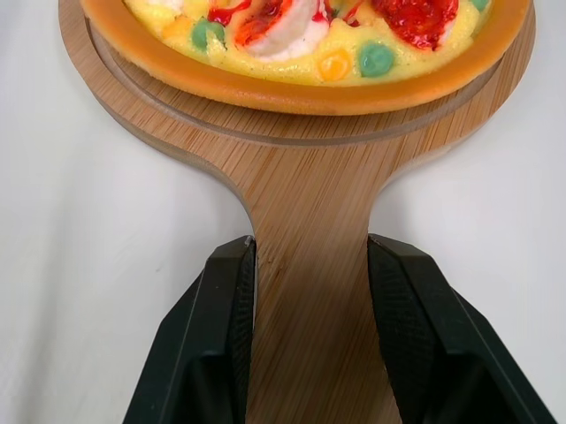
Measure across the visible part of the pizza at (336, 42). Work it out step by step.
Real size: about 9.9 cm
Edge pixels: (163, 42), (472, 42)
Apparent size = 472 - 163 = 309 px
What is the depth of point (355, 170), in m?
0.103
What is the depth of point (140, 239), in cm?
10.8
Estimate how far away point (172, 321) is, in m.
0.064
